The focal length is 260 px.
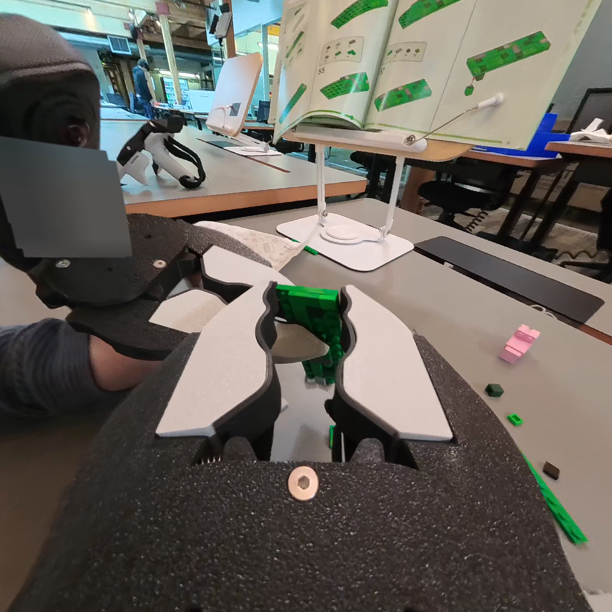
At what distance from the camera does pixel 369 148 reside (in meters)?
0.37

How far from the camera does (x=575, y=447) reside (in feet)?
0.64

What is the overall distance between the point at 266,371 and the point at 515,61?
0.40 m

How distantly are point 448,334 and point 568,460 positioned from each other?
13.2cm

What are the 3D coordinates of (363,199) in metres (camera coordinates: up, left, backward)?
(0.292, -0.156, -0.701)

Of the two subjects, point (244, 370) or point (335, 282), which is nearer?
point (244, 370)

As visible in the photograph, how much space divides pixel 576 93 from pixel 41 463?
4254mm

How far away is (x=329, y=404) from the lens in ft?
0.68

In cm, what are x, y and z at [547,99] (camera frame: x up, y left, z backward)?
(20.9, -24.4, -25.9)

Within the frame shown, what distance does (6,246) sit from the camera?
0.400 ft

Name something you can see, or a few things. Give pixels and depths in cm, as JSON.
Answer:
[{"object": "instruction booklet", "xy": [413, 60], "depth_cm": 30.2}, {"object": "long green plate", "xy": [558, 509], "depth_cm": 15.9}, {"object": "assembly", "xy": [311, 317], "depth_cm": 13.5}, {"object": "white stand", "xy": [357, 246], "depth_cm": 45.1}]

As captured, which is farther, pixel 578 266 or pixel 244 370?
pixel 578 266

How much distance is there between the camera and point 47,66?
8.2cm

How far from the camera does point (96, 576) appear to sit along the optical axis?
0.04m

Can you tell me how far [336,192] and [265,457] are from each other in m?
0.63

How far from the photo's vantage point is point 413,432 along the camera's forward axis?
62 mm

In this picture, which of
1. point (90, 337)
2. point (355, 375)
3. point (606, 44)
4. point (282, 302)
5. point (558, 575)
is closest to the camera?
point (558, 575)

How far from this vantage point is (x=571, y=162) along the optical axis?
126.8 cm
